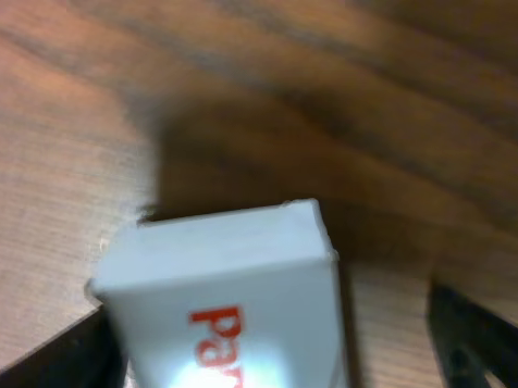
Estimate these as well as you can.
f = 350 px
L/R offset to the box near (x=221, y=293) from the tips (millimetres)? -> 9 millimeters to the left.
